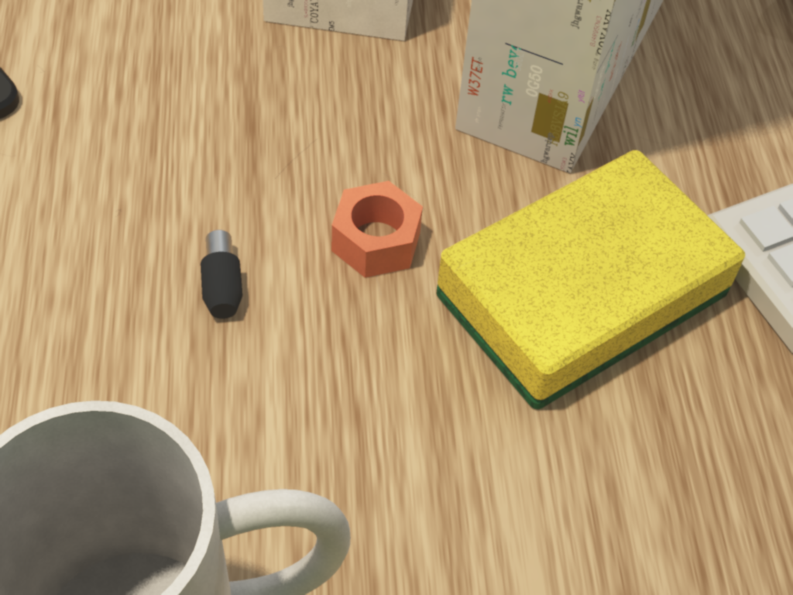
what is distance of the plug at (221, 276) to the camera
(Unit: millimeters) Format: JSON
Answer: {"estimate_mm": 449}
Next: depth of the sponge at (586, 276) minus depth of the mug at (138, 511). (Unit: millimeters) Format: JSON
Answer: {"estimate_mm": 72}
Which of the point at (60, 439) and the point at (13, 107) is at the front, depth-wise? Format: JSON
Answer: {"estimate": "point at (60, 439)"}
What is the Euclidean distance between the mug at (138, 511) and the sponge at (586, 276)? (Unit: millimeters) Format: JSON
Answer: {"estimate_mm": 182}
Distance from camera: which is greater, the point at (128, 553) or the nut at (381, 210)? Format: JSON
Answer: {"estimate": "nut at (381, 210)"}
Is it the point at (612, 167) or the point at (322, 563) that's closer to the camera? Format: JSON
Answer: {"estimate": "point at (322, 563)"}
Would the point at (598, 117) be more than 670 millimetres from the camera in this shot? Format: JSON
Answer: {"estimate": false}
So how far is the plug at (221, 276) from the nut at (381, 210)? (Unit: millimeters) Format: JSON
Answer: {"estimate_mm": 73}
